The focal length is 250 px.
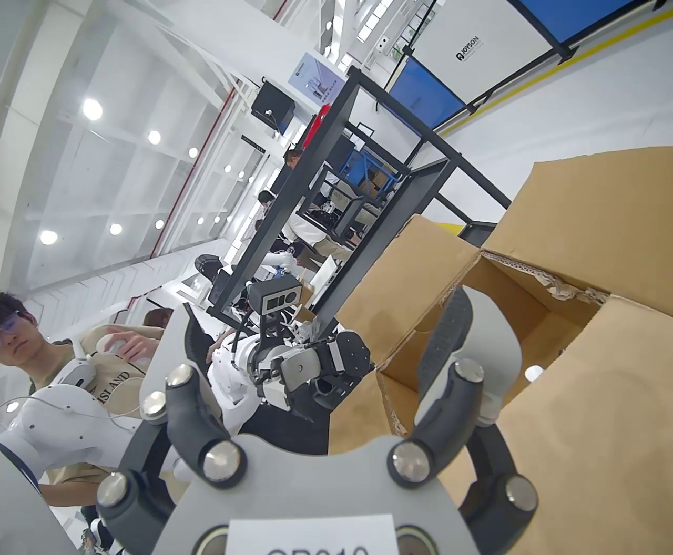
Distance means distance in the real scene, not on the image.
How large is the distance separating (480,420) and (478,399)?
0.043 ft

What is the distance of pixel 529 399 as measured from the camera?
0.172 metres

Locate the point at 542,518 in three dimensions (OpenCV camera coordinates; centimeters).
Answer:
(12.4, 14.3, 12.9)

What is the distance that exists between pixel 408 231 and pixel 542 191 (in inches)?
6.76

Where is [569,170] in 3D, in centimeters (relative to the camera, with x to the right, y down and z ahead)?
(24.5, -10.3, 23.9)

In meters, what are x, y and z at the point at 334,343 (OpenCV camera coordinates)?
(0.006, 0.092, 0.323)

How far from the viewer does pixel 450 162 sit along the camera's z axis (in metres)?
0.673

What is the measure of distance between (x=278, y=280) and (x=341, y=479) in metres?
0.299

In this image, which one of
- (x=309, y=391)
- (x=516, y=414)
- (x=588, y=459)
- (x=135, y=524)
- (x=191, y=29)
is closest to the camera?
(x=135, y=524)

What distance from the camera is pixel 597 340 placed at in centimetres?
15.8

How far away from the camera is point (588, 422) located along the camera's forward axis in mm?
134

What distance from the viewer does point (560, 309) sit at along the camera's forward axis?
0.303m

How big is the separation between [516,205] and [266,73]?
334.0 centimetres

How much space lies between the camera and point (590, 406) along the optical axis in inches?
5.45

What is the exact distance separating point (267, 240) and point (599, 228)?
2.480 ft

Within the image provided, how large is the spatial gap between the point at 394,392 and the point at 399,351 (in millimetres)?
58

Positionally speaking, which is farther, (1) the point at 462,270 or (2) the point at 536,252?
(1) the point at 462,270

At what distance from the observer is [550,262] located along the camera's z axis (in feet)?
0.724

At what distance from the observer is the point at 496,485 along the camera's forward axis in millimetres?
61

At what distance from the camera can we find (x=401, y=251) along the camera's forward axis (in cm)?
39.6

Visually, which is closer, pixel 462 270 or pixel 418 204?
pixel 462 270

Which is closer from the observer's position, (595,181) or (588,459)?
(588,459)

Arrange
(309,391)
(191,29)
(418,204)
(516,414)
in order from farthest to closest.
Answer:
(191,29) > (418,204) > (309,391) > (516,414)
